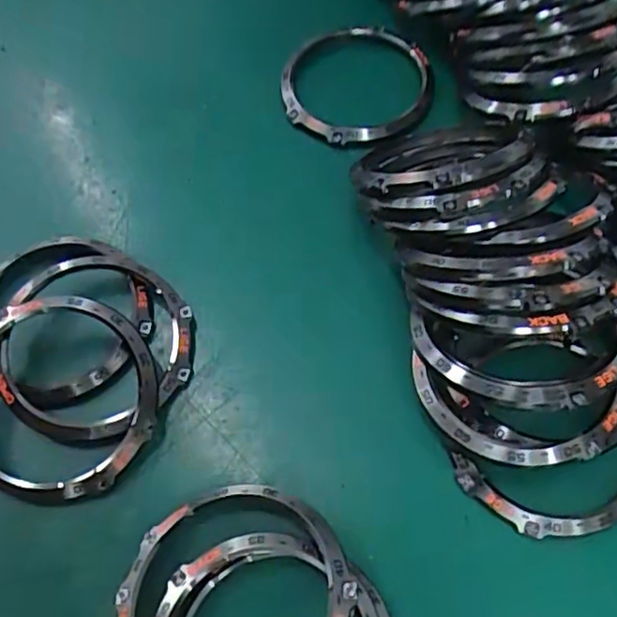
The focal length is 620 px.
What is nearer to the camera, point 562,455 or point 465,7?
point 562,455

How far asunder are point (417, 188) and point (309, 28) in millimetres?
81

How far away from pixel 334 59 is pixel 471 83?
0.162ft

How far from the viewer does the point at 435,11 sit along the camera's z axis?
18.8cm

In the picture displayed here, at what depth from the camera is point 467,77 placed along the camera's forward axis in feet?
0.593

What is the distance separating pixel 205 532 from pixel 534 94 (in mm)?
138

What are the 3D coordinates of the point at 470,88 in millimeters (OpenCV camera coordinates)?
(47, -64, 181)

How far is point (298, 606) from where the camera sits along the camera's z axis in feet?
0.419

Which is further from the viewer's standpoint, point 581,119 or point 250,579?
point 581,119

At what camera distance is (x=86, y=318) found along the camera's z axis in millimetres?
149

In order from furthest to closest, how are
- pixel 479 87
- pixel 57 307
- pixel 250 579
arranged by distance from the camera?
pixel 479 87 → pixel 57 307 → pixel 250 579

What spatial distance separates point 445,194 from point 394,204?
0.012 m

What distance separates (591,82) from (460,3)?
47mm

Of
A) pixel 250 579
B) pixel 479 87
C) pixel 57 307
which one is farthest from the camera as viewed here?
pixel 479 87

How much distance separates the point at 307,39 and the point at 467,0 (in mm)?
49

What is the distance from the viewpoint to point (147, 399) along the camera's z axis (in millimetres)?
147

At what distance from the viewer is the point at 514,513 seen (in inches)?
5.27

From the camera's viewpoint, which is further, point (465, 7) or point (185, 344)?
point (465, 7)

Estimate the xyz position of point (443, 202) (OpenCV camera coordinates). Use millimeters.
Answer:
(31, -24, 141)

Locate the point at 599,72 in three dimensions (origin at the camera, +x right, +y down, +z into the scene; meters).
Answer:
(0.076, -0.062, 0.162)

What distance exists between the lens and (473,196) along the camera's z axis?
139 mm

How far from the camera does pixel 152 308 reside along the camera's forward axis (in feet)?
0.528

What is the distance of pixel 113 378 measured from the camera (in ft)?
0.501
